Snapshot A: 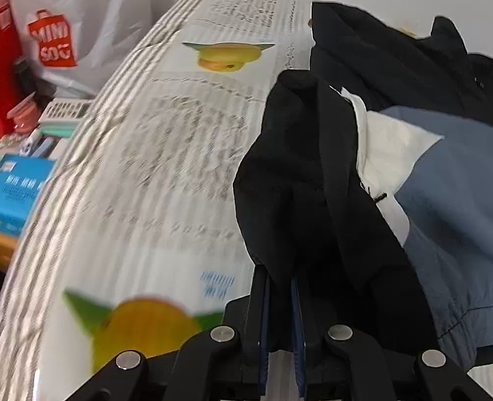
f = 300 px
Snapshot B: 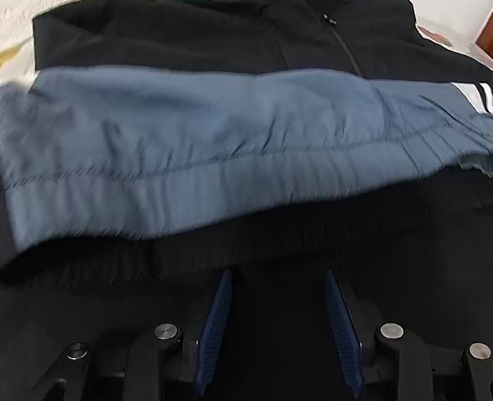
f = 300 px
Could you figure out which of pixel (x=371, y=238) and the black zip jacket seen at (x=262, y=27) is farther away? the black zip jacket seen at (x=262, y=27)
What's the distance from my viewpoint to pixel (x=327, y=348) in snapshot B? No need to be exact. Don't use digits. four inches
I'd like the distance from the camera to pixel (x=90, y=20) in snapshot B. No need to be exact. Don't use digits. seven inches
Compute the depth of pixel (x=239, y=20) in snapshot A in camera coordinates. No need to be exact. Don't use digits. twelve inches
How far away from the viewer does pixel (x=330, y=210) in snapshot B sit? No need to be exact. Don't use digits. five inches
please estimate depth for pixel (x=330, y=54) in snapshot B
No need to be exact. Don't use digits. nine inches
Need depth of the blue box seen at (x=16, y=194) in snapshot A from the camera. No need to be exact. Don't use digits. eleven inches
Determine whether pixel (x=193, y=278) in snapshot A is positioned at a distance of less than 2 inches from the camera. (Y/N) N
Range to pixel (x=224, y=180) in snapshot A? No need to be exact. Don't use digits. seven inches
